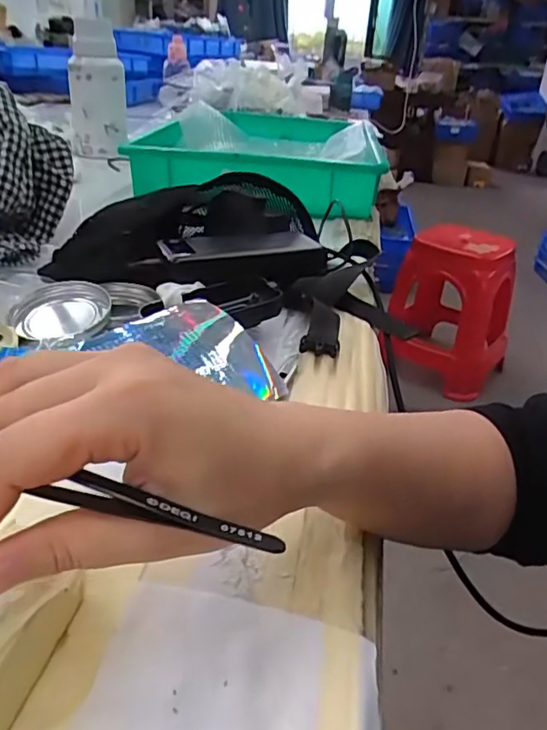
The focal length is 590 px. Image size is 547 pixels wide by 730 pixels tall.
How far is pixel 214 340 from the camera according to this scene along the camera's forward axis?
0.426 m

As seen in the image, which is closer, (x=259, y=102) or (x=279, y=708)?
(x=279, y=708)

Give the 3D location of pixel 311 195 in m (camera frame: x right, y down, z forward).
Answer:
(0.051, -0.229, 0.793)

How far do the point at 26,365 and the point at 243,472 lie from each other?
84mm

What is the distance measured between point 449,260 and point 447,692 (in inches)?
51.36

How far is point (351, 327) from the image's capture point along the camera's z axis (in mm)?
504

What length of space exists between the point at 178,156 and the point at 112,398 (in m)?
0.655

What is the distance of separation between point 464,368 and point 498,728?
1083 millimetres

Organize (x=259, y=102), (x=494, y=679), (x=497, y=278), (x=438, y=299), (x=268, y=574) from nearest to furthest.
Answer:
1. (x=268, y=574)
2. (x=494, y=679)
3. (x=259, y=102)
4. (x=497, y=278)
5. (x=438, y=299)

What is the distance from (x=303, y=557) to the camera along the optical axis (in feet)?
0.951

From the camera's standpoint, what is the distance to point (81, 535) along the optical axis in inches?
7.36

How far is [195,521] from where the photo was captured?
0.620ft

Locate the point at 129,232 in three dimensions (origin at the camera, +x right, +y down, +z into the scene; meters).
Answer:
(-0.137, -0.126, 0.559)

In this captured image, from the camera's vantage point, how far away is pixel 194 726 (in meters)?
0.211

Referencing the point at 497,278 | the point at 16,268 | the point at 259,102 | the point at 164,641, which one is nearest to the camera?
the point at 164,641

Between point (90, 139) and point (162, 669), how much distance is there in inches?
40.72

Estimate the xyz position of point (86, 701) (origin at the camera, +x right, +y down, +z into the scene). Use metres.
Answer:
(-0.069, 0.124, 0.216)

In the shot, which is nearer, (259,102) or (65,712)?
(65,712)

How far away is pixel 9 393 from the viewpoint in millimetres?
198

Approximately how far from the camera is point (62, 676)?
221 mm

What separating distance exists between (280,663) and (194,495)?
9.2cm

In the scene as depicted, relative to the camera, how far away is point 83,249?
0.559 metres

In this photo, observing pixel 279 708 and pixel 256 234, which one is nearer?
pixel 279 708
